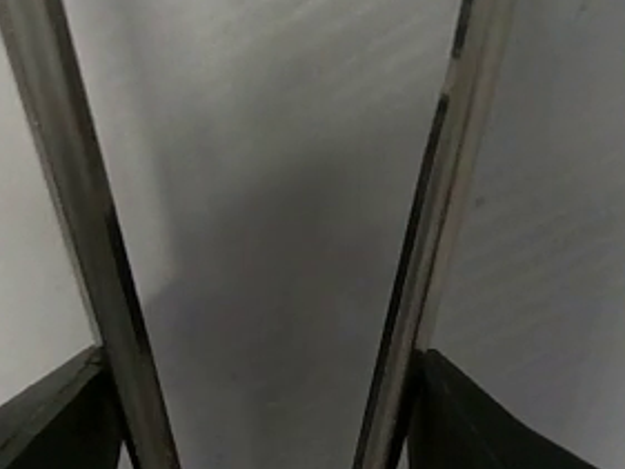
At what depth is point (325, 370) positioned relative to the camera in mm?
158

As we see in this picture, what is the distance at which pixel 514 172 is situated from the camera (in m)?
0.139

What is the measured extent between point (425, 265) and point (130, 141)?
53 millimetres

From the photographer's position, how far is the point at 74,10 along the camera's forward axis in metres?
0.132

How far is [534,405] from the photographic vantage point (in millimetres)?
159

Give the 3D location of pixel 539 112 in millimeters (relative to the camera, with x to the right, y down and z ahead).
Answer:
(35, -19, 135)

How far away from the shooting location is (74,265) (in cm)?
15.2

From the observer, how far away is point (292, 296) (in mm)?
152

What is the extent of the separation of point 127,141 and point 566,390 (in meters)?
0.089

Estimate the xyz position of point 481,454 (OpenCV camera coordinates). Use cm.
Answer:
(1.9, 2.5, 9.6)

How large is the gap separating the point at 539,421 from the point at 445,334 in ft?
0.086

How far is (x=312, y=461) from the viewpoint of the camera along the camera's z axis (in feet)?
0.552

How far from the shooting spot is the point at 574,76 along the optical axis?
132mm

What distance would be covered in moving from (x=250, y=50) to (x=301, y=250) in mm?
35

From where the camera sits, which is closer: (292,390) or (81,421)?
(81,421)

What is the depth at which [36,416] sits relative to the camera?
4.24 inches

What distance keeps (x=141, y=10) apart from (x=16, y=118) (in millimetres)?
28

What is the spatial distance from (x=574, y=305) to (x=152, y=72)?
0.080 metres

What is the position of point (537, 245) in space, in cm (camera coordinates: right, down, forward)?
(3.7, 0.2, 14.5)

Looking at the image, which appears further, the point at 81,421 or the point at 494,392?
the point at 494,392

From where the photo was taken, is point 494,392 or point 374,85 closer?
point 374,85
